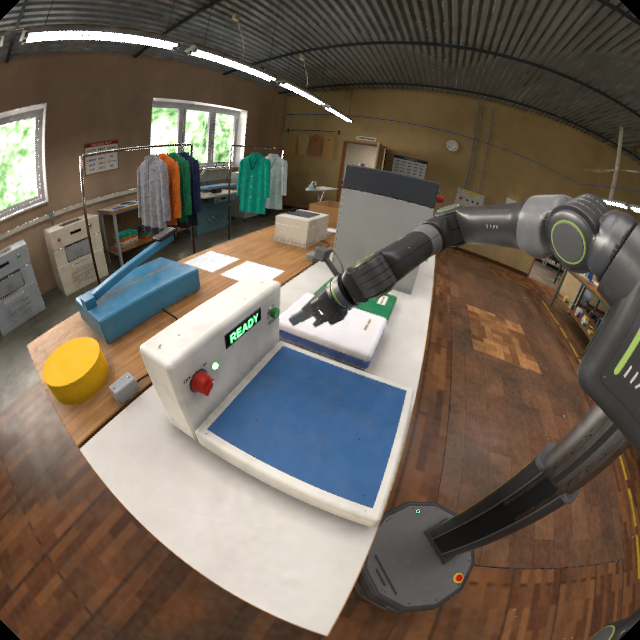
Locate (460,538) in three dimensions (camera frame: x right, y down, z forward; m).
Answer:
(0.483, 0.752, 0.595)

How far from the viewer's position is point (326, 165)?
6009mm

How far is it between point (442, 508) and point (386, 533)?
28.5 centimetres

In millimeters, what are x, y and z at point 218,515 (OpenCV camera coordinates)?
(-176, 339, 347)

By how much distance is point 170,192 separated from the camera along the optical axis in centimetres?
183.2

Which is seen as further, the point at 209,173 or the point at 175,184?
the point at 209,173

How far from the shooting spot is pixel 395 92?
4378mm

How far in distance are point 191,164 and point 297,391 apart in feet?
7.658

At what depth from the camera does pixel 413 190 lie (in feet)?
3.031

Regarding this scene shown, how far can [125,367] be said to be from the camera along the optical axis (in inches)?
23.05

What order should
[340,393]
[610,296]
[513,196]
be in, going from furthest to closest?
[513,196], [340,393], [610,296]

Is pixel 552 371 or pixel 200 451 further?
pixel 552 371

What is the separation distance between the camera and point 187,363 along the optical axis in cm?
37.7

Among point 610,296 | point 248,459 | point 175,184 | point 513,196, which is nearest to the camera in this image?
point 610,296

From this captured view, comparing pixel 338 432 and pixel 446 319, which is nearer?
pixel 338 432

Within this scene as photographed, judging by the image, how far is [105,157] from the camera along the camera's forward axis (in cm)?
239.4

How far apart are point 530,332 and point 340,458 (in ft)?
12.029

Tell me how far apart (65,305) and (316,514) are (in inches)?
138.20

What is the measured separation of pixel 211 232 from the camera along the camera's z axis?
178.37 inches

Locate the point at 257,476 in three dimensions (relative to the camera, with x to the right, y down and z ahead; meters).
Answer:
(-0.112, 0.280, 0.407)

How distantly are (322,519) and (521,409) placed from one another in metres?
2.163

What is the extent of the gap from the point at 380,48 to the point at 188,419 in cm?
511.0

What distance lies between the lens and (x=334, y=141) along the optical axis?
5600mm
